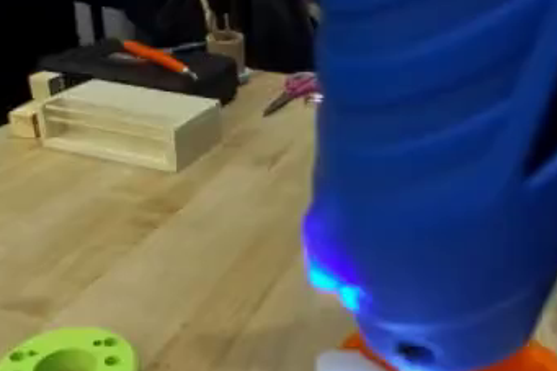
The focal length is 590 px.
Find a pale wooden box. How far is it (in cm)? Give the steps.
Pixel: (124, 123)
Edges: (40, 110), (218, 139)
Span in the image = √((218 − 40)² + (139 − 110)²) = 180 px
True span ≈ 21.3 cm
Distance = focal length × true span ÷ span in the image = 590 × 21.3 ÷ 180 = 69.8 cm
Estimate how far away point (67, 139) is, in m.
0.709
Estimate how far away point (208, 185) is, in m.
0.641
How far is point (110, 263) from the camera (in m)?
0.508
